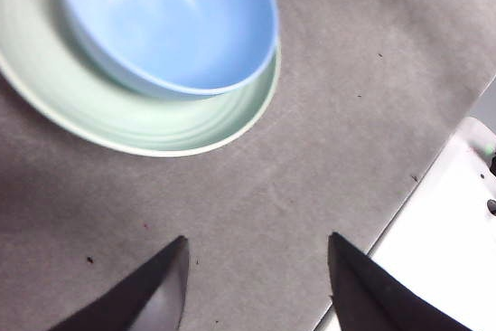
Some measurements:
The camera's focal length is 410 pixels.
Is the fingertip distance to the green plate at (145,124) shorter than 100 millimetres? no
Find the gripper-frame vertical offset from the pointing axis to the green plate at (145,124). down by 24 millimetres
